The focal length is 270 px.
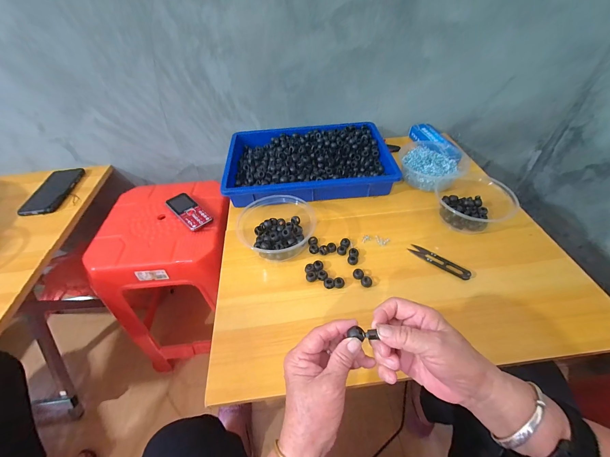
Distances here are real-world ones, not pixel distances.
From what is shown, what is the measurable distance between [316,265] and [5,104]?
2.585 feet

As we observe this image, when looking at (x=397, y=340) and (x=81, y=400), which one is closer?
(x=397, y=340)

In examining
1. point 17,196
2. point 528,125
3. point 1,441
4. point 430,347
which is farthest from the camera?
point 528,125

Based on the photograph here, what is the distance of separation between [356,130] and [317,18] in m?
0.242

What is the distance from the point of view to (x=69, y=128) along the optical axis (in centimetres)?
65.4

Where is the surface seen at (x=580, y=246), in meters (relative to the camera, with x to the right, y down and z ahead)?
(0.792, 0.052, 0.764)

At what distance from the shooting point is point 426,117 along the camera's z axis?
723 mm

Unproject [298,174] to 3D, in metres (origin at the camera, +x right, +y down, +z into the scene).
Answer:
(-0.015, -0.114, 0.561)

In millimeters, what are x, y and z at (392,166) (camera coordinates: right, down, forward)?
(187, -133, 568)

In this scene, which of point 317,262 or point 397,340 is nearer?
point 397,340

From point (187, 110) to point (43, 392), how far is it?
946 mm

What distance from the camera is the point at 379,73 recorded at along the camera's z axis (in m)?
0.636

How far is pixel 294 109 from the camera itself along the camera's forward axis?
0.667 meters

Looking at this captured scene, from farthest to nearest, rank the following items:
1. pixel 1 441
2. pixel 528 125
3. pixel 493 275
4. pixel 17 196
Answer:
pixel 528 125 > pixel 17 196 > pixel 1 441 > pixel 493 275

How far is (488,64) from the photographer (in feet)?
2.086

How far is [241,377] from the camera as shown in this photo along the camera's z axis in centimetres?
35.2

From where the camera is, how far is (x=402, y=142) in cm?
73.5

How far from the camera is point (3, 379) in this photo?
0.540 m

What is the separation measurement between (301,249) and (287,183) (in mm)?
149

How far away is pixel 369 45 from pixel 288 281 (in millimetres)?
547

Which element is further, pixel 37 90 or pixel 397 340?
pixel 37 90

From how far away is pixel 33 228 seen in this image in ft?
1.847

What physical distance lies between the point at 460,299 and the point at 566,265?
0.208 m
